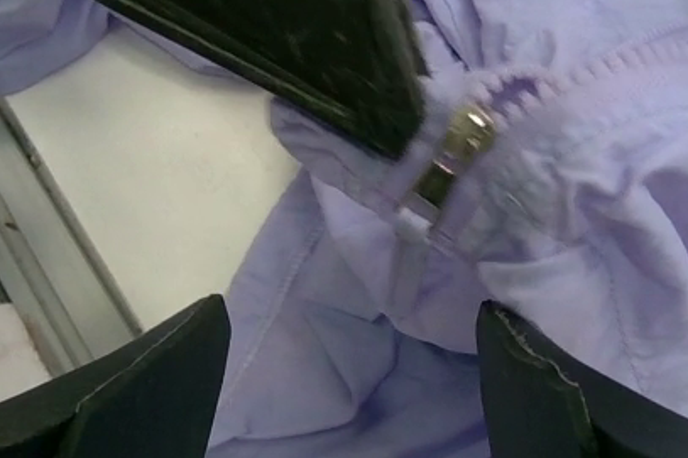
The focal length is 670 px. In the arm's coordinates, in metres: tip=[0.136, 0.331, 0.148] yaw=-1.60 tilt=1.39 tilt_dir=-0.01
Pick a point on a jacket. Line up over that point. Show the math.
Jacket: at (599, 200)
Where the gripper would land: (380, 432)
Error right in the image ≈ 0.051 m
Error up in the image ≈ 0.012 m
Image right, in the arm's axes = (cos(yaw), sin(yaw)) = (cos(-1.60), sin(-1.60)) = (-0.029, -1.000)
Image up, in the arm's axes = (-sin(yaw), cos(yaw)) = (1.000, -0.029)
Move = error right × image right + error up × image up = 0.051 × (-0.029, -1.000) + 0.012 × (1.000, -0.029) = (0.011, -0.051) m
Goal = tip + move = (0.136, 0.331) + (0.011, -0.051) = (0.147, 0.280) m
Distance to move = √(0.011² + (-0.051)²) = 0.052 m
Lined up to begin with (within 0.02 m)? 0.052 ≥ 0.02, so no
